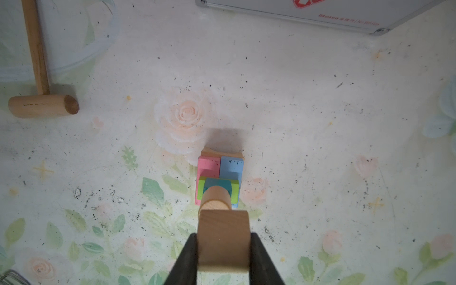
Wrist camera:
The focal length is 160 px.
If the gripper ignored the item closer to the image's top edge, which of the tan block located at (223, 223) or the tower would it pick?
(A) the tower
(B) the tan block
Answer: (B) the tan block
Should the photographer's focus distance for the tan block located at (223, 223) be set farther or nearer compared with that for the tower?
(A) farther
(B) nearer
Answer: (B) nearer
If you kept only the pixel columns with index below width / 2, would the part of the silver case located at (320, 11) still be visible?
(A) no
(B) yes
Answer: (A) no
If the photo is revealed on screen with an upward wipe, which of the tan block located at (223, 223) or the tower shows up first?
(A) the tan block
(B) the tower
Answer: (A) the tan block
